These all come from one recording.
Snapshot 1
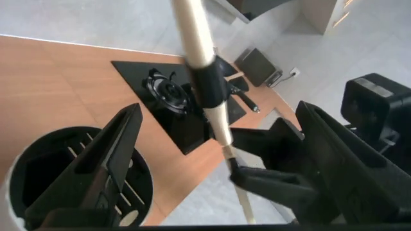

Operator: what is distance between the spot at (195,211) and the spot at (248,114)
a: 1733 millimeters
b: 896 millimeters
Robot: b
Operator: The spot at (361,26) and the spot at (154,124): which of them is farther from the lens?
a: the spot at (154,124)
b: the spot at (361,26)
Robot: b
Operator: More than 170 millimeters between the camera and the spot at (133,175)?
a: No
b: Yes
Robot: b
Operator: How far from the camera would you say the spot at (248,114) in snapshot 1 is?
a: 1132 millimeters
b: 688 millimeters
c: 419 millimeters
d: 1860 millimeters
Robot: a
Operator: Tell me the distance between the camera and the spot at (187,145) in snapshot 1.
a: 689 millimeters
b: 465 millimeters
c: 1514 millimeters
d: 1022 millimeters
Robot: a
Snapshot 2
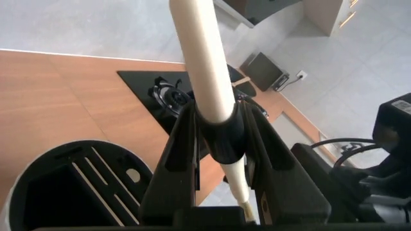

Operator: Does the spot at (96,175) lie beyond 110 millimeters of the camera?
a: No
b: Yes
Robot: b
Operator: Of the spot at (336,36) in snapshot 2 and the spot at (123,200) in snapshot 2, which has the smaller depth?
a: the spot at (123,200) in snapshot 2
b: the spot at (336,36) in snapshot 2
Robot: a
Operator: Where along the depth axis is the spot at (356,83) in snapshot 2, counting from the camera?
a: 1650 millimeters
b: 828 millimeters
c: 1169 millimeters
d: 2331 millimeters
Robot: a
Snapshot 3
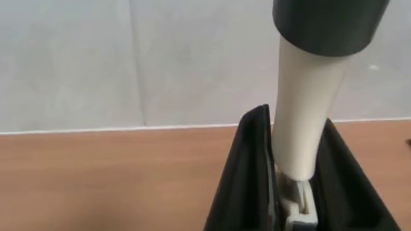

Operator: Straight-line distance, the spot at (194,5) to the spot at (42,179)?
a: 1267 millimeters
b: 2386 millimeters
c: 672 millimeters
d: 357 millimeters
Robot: d
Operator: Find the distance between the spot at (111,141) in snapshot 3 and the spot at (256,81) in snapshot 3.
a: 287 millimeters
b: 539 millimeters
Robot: a
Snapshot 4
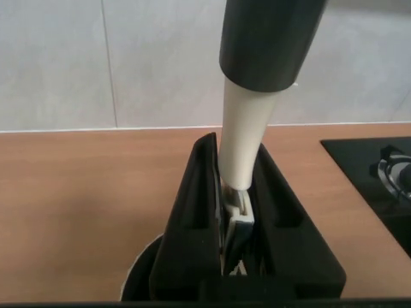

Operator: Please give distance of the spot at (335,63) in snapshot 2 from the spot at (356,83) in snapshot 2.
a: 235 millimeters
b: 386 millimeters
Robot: a
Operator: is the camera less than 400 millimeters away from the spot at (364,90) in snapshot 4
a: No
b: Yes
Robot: a
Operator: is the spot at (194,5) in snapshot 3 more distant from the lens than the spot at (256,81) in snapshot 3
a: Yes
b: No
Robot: b
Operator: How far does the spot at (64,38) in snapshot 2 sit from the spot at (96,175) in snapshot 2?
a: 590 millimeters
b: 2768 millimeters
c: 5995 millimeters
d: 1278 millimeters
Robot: a
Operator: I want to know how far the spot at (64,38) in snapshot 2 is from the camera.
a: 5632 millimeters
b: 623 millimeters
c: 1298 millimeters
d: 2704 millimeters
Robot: b
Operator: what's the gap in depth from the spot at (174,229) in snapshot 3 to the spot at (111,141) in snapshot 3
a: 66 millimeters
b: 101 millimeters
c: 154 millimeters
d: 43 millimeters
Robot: c
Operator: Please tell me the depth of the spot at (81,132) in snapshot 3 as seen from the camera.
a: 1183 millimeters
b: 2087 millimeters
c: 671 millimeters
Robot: c
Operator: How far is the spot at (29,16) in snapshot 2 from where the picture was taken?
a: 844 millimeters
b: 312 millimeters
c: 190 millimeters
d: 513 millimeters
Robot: d
